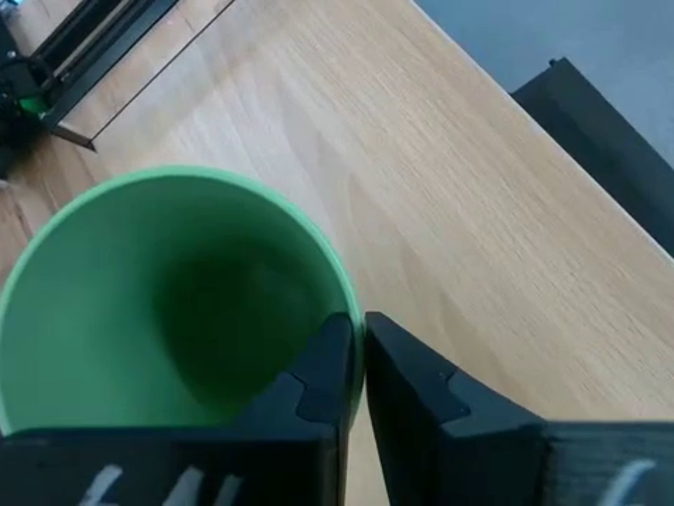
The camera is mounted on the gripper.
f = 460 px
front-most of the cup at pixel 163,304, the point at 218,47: cup at pixel 163,304
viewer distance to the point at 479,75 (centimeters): 21.5
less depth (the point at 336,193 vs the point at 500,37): point at 336,193
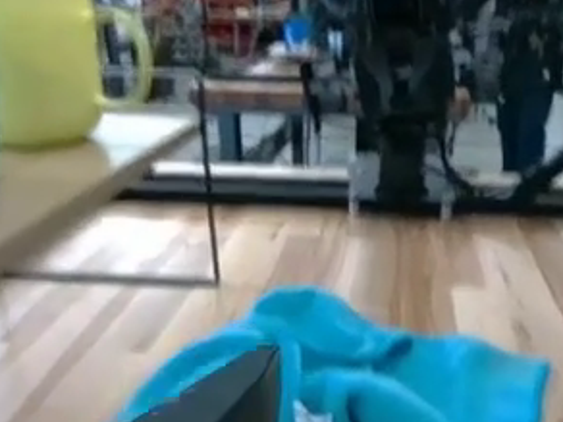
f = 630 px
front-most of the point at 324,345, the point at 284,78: point at 324,345
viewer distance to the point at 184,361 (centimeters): 39.6
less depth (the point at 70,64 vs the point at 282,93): point at 70,64
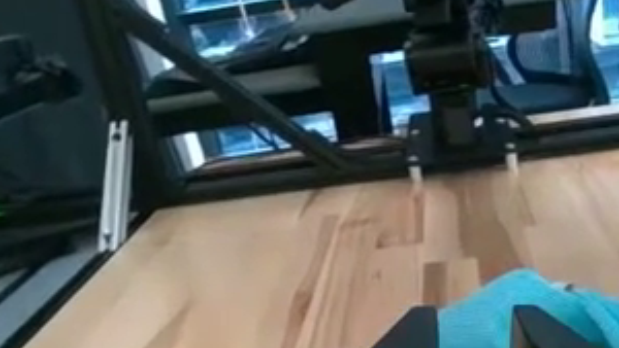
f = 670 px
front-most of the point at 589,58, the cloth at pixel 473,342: cloth at pixel 473,342
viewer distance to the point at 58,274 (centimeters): 67.9
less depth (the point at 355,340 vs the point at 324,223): point at 355,340
